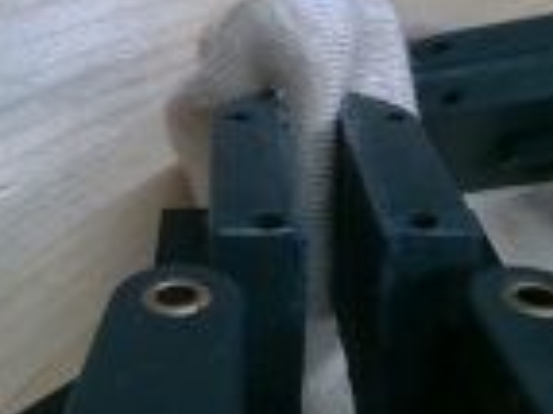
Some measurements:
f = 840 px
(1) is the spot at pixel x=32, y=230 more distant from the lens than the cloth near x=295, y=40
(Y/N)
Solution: Y.
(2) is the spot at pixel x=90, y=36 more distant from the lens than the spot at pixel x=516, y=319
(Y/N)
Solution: Y.
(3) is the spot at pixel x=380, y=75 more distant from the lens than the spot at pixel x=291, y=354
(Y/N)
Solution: Y.
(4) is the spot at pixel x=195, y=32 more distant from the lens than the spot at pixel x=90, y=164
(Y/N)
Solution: Y.
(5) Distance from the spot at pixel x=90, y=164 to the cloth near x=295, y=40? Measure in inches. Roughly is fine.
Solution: 2 in.
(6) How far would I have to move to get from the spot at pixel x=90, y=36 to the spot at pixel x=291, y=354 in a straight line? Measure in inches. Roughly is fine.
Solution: 4 in.
